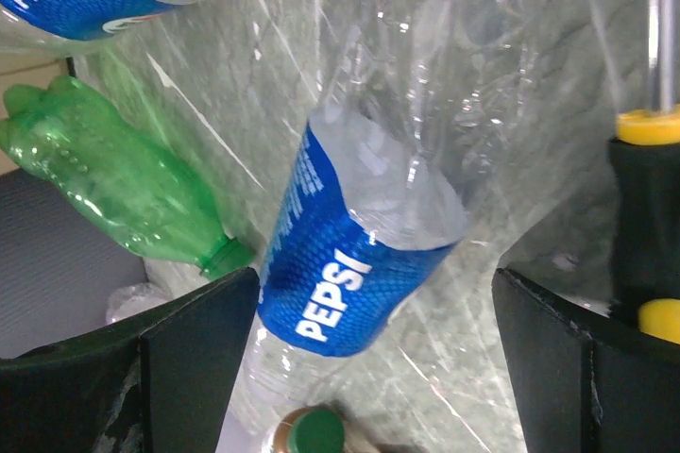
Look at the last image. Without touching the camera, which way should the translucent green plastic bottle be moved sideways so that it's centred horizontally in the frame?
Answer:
Right.
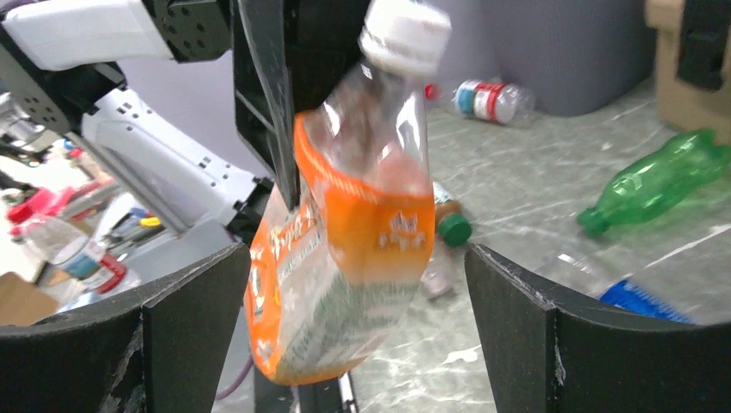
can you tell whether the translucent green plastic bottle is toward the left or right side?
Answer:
Right.
